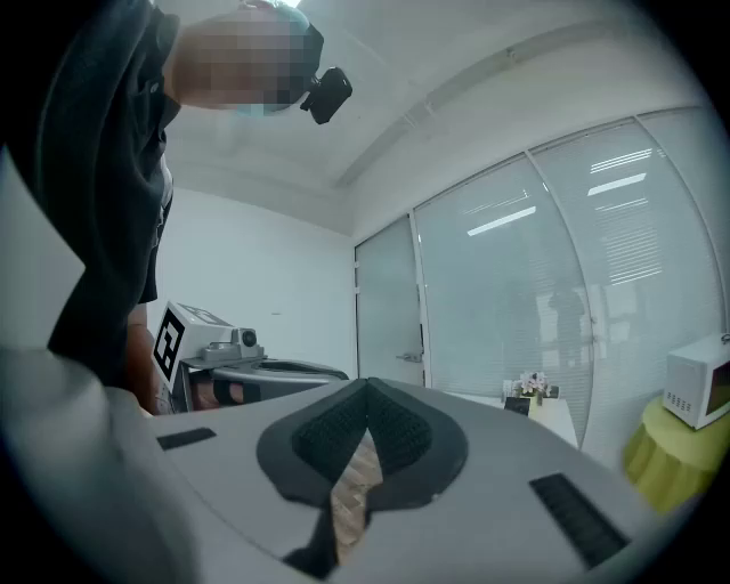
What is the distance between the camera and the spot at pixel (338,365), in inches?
70.8 in

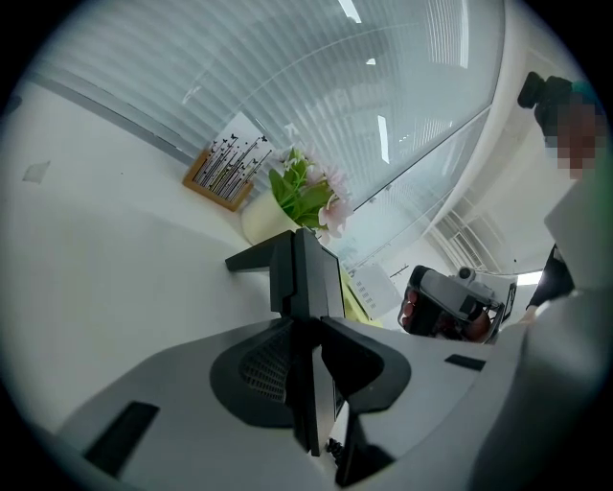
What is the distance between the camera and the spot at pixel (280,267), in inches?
4.4 in

